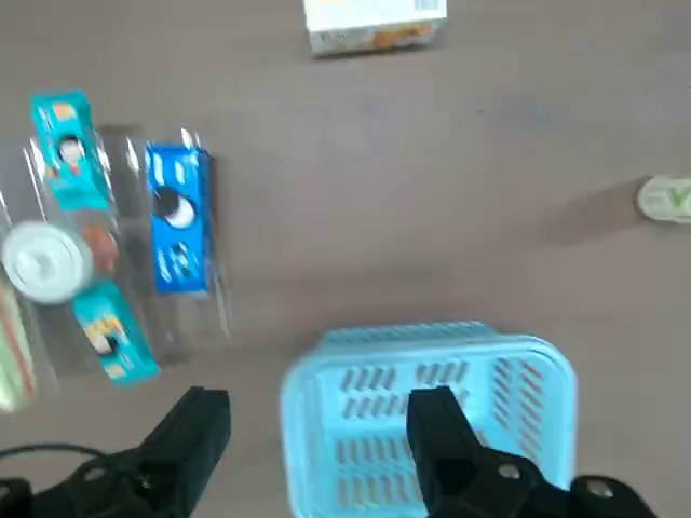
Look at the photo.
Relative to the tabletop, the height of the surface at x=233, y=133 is 0.0 cm.
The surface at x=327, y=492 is 12.2 cm above the tabletop.
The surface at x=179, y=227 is 8.2 cm above the tabletop.
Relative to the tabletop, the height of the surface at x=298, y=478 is 16.9 cm.
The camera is 59.1 cm above the tabletop.
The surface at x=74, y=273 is 17.2 cm above the tabletop.
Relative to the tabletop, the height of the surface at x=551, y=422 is 16.3 cm.
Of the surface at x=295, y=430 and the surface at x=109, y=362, the surface at x=109, y=362 is lower.
